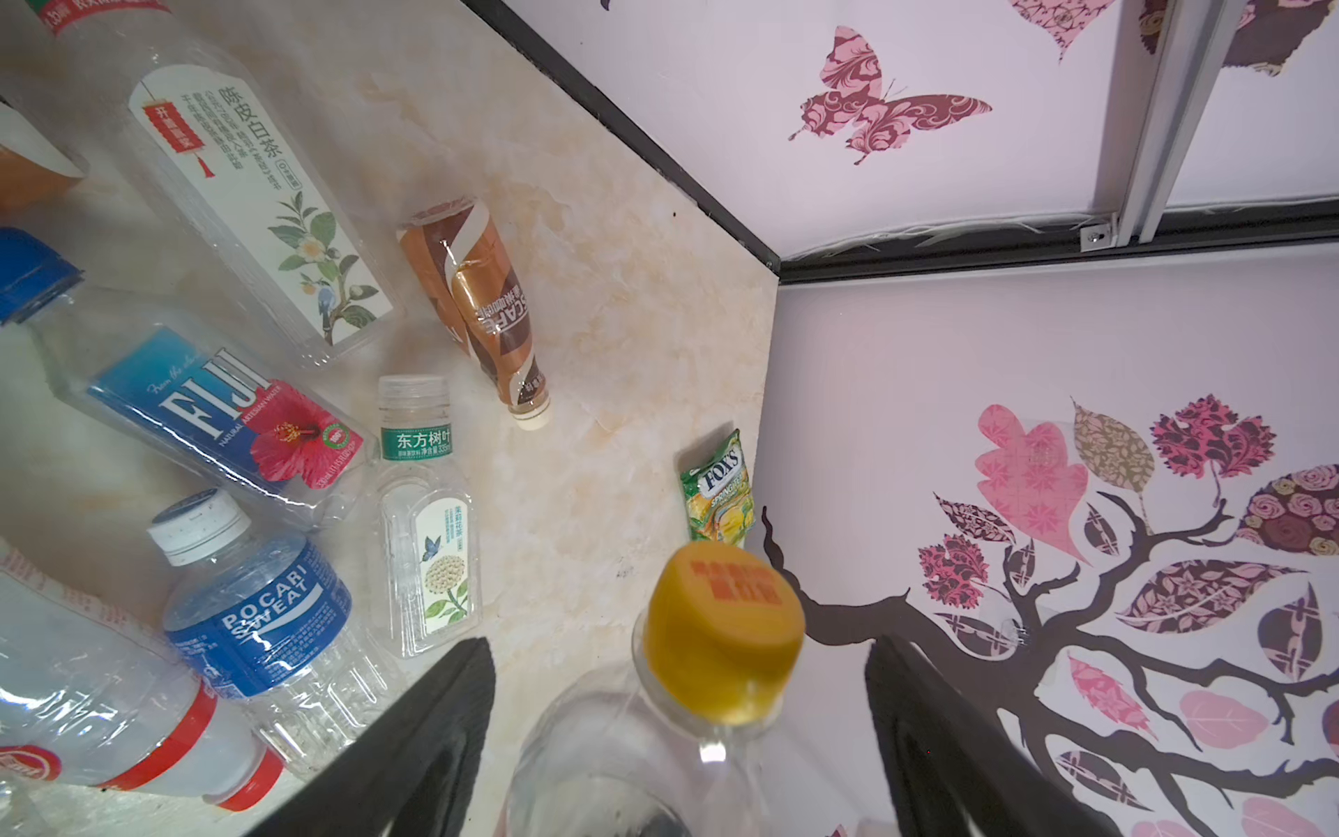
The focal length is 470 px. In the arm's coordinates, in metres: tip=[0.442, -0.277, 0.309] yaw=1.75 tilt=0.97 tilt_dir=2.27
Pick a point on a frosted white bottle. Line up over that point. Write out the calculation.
Frosted white bottle: pixel (192, 126)
Where the gripper would land: (305, 490)
Gap right in the picture ≈ -0.038 m
Gap up in the picture ≈ 0.155 m
Picture right, in the arm's axes = (cos(yaw), sin(yaw)) = (cos(1.75), sin(1.75)) = (-0.178, 0.984)
Picture up, in the arm's axes = (-sin(yaw), cos(yaw)) = (-0.984, -0.178)
Move = gap right × picture right + gap up × picture up = -0.038 × (-0.178, 0.984) + 0.155 × (-0.984, -0.178) = (-0.146, -0.065) m
Target = tip + move = (0.442, -0.277) + (-0.146, -0.065) = (0.296, -0.342) m
Distance to move = √((-0.146)² + (-0.065)²) = 0.160 m
Lined up before the move (within 0.02 m)? 0.160 ≥ 0.02, so no
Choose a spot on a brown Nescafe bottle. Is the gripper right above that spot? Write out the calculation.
Brown Nescafe bottle: pixel (448, 239)
Where the gripper would land: (305, 490)
Gap right in the picture ≈ 0.070 m
Gap up in the picture ≈ 0.135 m
Picture right, in the arm's axes = (cos(yaw), sin(yaw)) = (cos(1.75), sin(1.75)) = (-0.178, 0.984)
Picture up, in the arm's axes = (-sin(yaw), cos(yaw)) = (-0.984, -0.178)
Move = gap right × picture right + gap up × picture up = 0.070 × (-0.178, 0.984) + 0.135 × (-0.984, -0.178) = (-0.145, 0.045) m
Target = tip + move = (0.442, -0.277) + (-0.145, 0.045) = (0.297, -0.232) m
Distance to move = √((-0.145)² + 0.045²) = 0.152 m
Lined up (within 0.02 m)? 0.152 ≥ 0.02, so no
